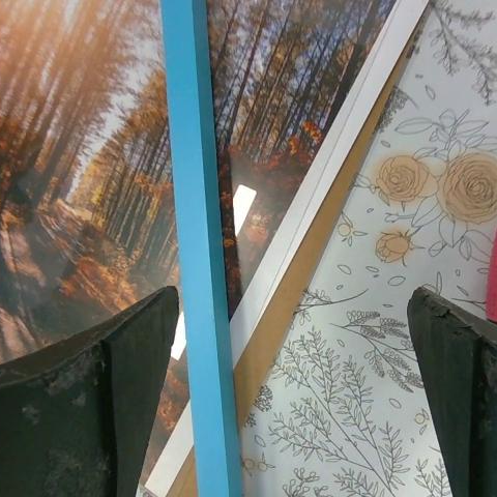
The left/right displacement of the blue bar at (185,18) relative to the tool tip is 6 cm left.
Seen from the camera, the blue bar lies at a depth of 23 cm.
